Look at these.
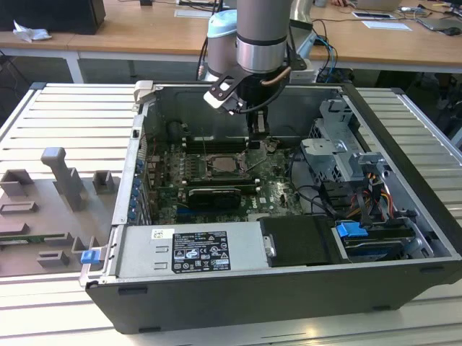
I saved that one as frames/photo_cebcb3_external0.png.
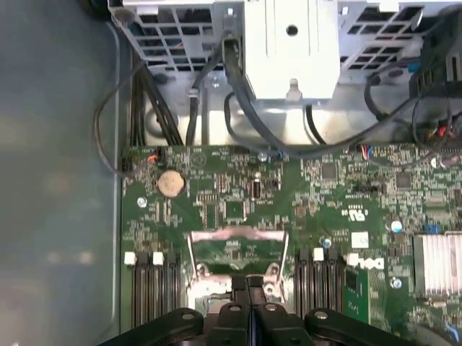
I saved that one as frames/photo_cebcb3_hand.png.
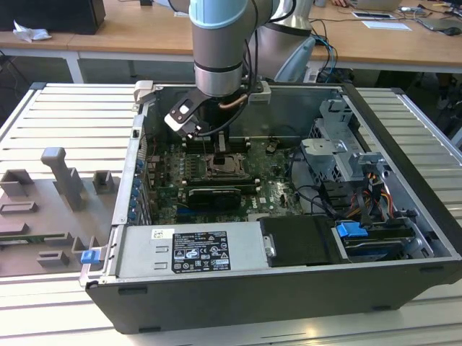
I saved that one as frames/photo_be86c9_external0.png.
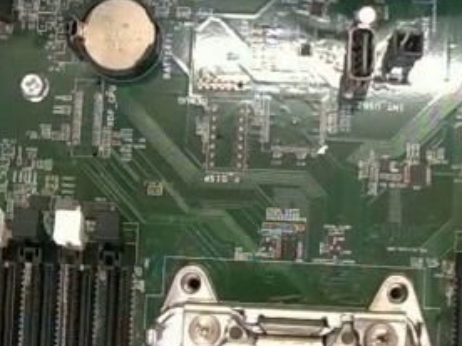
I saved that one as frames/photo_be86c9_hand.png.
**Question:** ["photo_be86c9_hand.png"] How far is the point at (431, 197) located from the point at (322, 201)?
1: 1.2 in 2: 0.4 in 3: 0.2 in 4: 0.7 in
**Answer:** 1: 1.2 in

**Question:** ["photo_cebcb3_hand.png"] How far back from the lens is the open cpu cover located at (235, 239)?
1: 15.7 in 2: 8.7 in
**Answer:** 2: 8.7 in

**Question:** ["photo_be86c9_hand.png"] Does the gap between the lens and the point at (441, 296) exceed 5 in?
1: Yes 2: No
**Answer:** 1: Yes

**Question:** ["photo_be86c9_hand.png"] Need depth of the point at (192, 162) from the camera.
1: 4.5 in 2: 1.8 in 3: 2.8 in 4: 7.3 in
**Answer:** 4: 7.3 in

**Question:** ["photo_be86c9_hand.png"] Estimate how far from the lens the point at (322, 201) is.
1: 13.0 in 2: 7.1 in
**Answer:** 2: 7.1 in

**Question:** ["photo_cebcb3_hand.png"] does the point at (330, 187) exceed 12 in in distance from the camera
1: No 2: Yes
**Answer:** 1: No

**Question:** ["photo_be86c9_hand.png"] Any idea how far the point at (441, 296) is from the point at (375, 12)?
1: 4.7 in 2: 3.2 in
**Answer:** 2: 3.2 in

